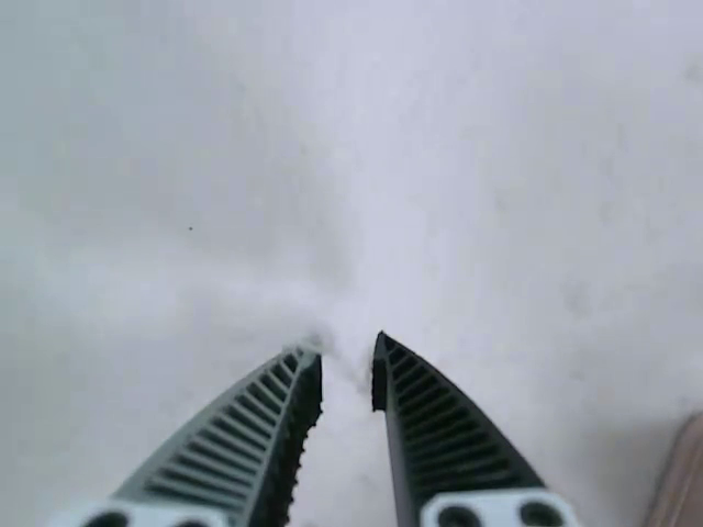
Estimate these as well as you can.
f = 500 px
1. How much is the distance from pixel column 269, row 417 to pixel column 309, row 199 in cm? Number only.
7.1
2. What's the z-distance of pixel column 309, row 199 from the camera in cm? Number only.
15.2
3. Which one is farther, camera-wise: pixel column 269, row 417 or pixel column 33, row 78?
pixel column 33, row 78
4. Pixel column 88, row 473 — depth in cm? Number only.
17.9
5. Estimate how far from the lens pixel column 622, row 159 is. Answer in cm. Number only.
15.2
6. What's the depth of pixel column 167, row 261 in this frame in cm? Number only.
15.7
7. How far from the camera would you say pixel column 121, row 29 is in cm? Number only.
13.7
